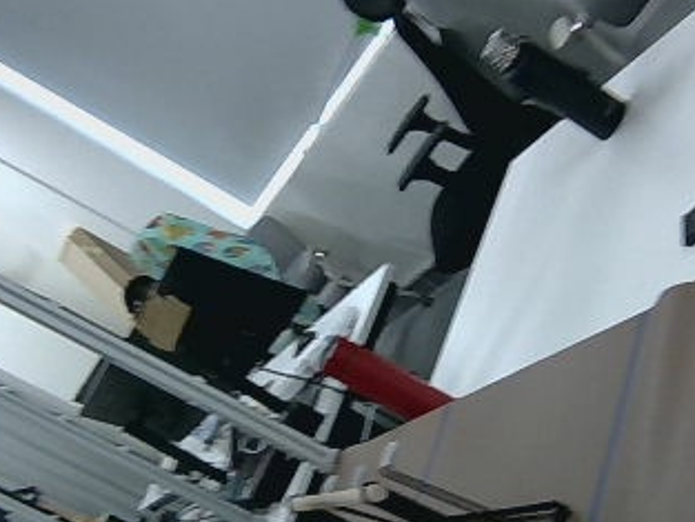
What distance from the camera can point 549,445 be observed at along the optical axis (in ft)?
3.369

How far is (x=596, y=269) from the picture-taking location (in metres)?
1.401

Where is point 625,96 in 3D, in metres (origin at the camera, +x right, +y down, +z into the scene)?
(0.448, -0.264, 1.671)

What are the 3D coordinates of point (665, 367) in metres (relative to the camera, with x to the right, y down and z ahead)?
(0.277, 0.093, 0.889)

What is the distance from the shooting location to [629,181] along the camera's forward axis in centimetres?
145.7

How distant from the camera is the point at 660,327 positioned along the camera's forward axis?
93.6cm

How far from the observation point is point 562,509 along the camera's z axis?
90.2 centimetres

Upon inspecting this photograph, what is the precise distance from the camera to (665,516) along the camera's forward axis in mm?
773

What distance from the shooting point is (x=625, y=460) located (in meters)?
0.875

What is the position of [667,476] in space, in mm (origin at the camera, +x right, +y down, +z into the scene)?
(253, 170, 799)

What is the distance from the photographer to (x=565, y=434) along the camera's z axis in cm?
101.0

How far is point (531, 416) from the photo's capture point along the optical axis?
43.74 inches
